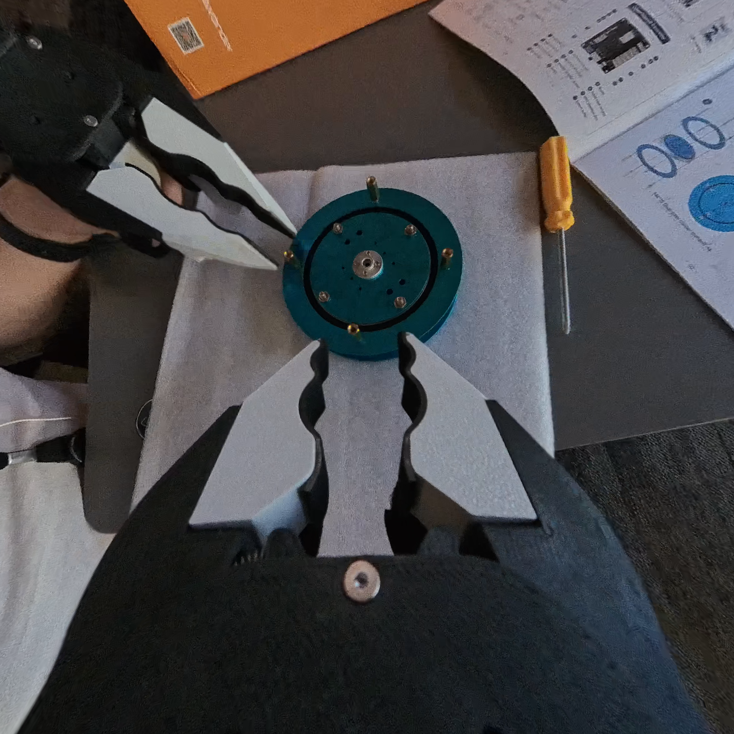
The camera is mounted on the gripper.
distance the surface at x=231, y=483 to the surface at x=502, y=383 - 17 cm
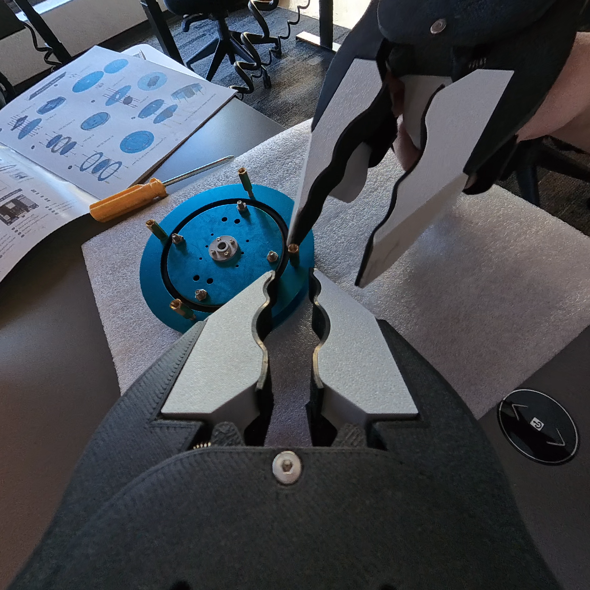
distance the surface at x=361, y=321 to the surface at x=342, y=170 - 9 cm
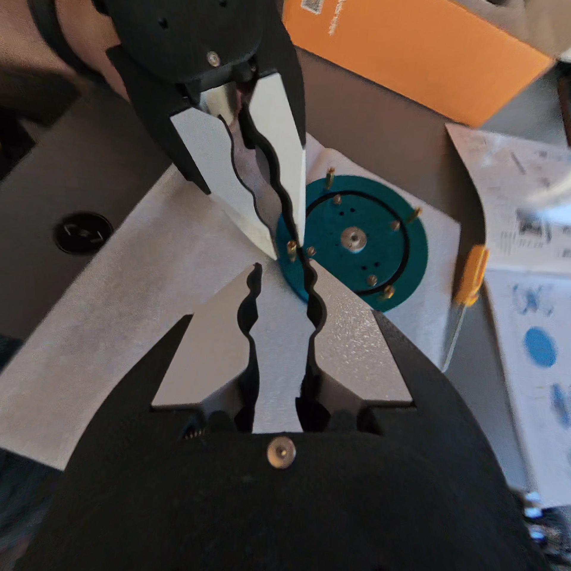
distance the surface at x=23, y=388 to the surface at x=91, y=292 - 6 cm
